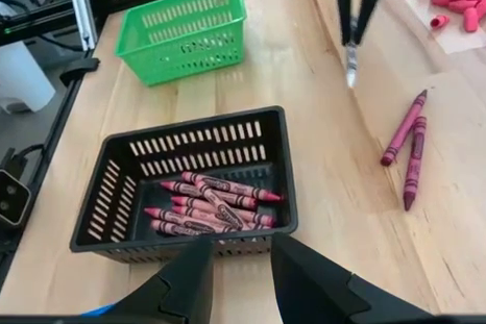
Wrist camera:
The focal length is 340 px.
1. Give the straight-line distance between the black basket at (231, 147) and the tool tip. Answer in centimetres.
18.7cm
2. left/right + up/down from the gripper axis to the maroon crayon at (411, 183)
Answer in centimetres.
right 13.3cm, down 2.8cm
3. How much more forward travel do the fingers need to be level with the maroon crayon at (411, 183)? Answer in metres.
0.134m
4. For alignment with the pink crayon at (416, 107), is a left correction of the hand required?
no
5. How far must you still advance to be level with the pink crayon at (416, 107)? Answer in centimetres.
19.5cm
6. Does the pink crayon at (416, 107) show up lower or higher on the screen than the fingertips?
higher
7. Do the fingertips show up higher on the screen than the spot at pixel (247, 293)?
yes
